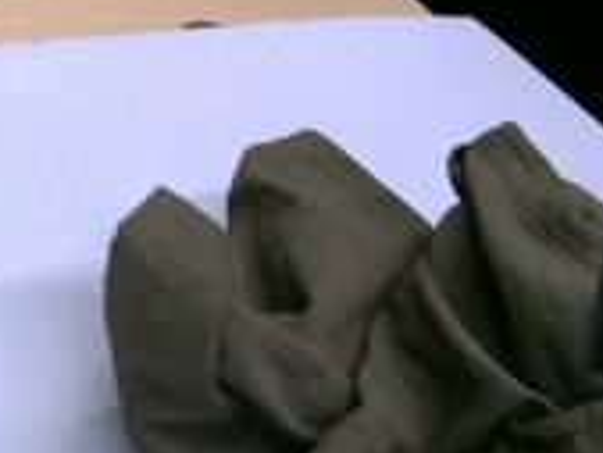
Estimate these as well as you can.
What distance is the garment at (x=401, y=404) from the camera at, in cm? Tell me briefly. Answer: Measured from the camera, the garment at (x=401, y=404) is 24 cm away.
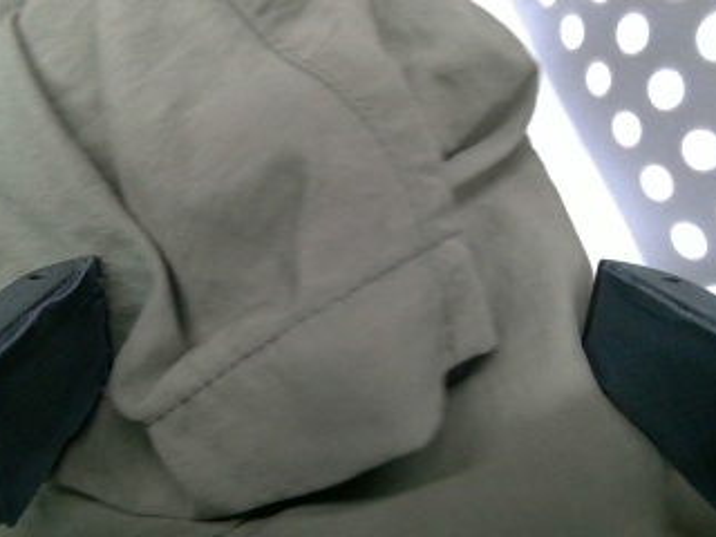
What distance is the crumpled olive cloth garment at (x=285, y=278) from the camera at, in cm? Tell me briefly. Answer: Measured from the camera, the crumpled olive cloth garment at (x=285, y=278) is 8 cm away.
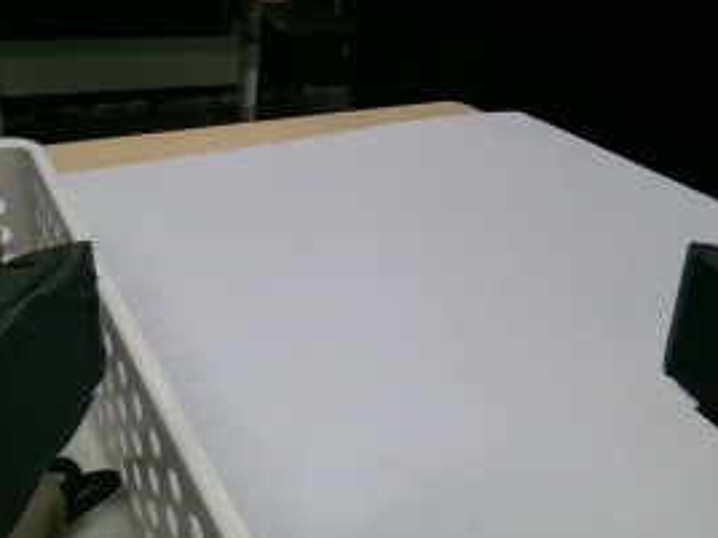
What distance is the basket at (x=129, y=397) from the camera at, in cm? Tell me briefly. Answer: Measured from the camera, the basket at (x=129, y=397) is 18 cm away.
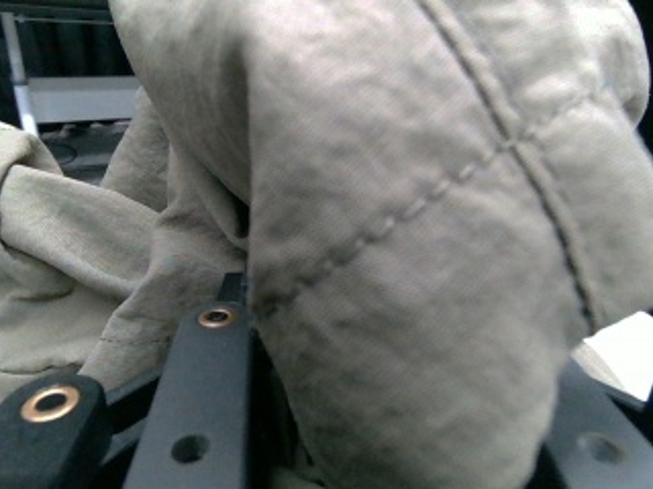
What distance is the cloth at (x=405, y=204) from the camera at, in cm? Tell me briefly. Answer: Measured from the camera, the cloth at (x=405, y=204) is 6 cm away.
